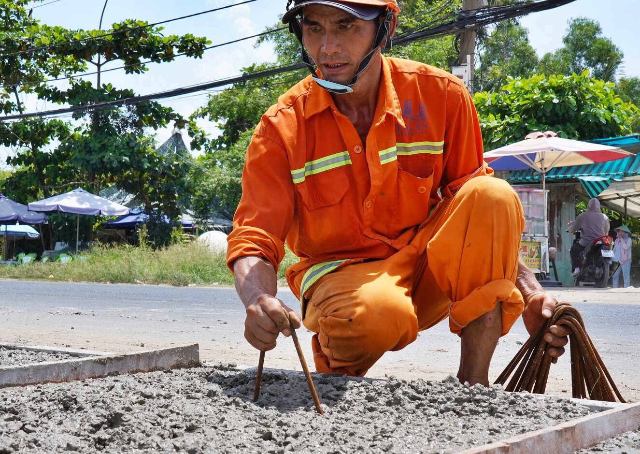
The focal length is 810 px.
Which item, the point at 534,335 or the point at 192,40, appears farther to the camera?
the point at 192,40

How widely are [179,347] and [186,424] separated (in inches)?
45.6

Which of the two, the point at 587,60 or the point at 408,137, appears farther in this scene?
the point at 587,60

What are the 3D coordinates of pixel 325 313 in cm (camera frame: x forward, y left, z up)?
(296, -2, -32)

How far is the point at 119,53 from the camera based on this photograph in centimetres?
2251

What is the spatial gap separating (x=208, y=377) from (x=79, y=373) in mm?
508

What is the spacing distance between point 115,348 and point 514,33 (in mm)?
33591

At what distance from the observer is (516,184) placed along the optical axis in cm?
1551

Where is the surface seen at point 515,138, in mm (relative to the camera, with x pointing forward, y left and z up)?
(16510, -3987, 1815)

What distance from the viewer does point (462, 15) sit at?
1338 cm

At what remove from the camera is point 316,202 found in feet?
10.1

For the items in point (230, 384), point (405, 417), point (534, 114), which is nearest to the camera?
point (405, 417)

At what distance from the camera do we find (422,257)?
3.13 m

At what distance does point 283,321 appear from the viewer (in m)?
2.32

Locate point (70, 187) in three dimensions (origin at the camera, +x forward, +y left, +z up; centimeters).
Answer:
(2509, 773, 121)

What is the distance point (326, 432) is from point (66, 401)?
86cm

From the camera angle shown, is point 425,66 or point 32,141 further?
point 32,141

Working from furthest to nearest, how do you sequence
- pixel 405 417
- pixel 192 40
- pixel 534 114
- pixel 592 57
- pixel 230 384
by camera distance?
1. pixel 592 57
2. pixel 192 40
3. pixel 534 114
4. pixel 230 384
5. pixel 405 417

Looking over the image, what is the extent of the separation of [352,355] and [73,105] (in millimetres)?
21088

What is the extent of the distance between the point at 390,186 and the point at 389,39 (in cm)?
55

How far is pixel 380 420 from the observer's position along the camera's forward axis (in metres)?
2.24

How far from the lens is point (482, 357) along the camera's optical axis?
284 centimetres

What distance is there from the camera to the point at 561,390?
403 cm
